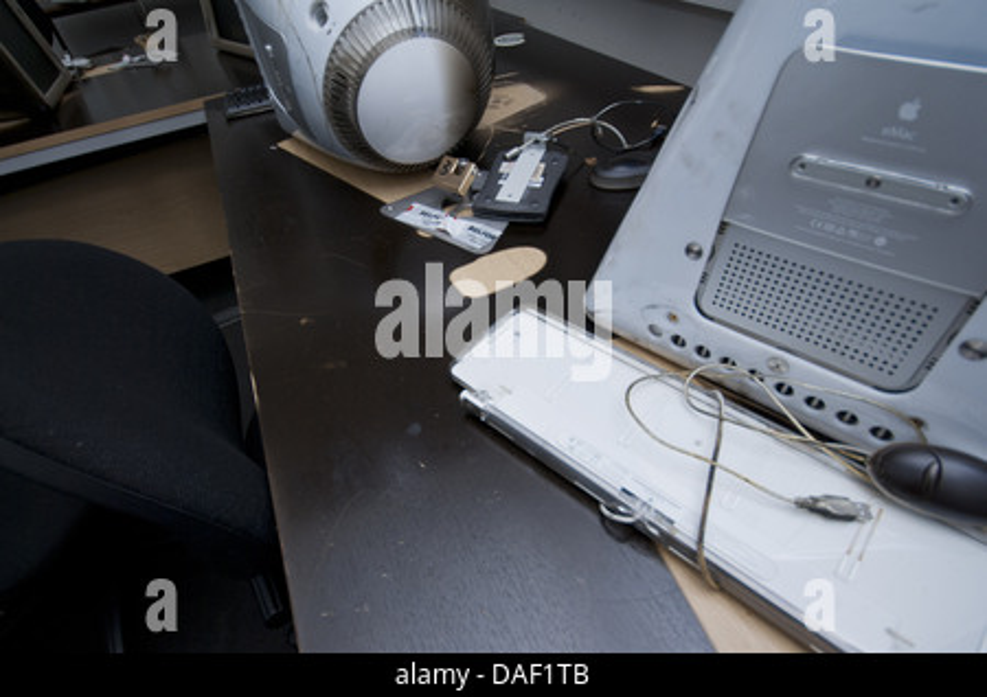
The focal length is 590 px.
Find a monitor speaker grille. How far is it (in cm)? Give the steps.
Pixel: (830, 310)
Edge pixels: (707, 275), (942, 343)
Size in pixels = sqrt((942 - 707)^2 + (343 - 275)^2) = 245 px
Physical size: about 16.9 cm
Depth = focal length * physical size / size in pixels = 590 * 16.9 / 245 = 40.7 cm
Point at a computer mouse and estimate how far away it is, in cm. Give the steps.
Pixel: (624, 172)
Edge pixels: (591, 183), (654, 156)
Size in pixels = sqrt((654 - 591)^2 + (183 - 156)^2) = 69 px
Physical size: about 8.0 cm
Depth = focal length * physical size / size in pixels = 590 * 8.0 / 69 = 68.4 cm
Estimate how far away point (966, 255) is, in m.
0.348
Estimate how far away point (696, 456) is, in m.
0.399
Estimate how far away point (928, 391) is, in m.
0.379
